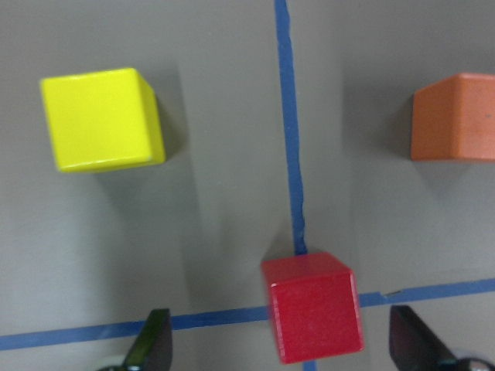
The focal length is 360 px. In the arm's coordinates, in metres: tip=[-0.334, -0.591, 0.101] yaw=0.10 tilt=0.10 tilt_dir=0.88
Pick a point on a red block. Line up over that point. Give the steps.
Red block: at (312, 287)
Spot straight below the gripper: (265, 283)
Offset right in the image ≈ 0.025 m
Offset up in the image ≈ -0.001 m
Image right, in the arm's axes = (cos(yaw), sin(yaw)) = (cos(0.10), sin(0.10)) = (0.995, 0.100)
Image up, in the arm's axes = (-sin(yaw), cos(yaw)) = (-0.100, 0.995)
Move = offset right × image right + offset up × image up = 0.025 × (0.995, 0.100) + (-0.001) × (-0.100, 0.995) = (0.025, 0.002) m
Goal = tip + move = (-0.334, -0.591) + (0.025, 0.002) = (-0.309, -0.589) m
Distance to move = √(0.025² + 0.002²) = 0.025 m
Lined up before the move (within 0.02 m)? 0.025 ≥ 0.02, so no
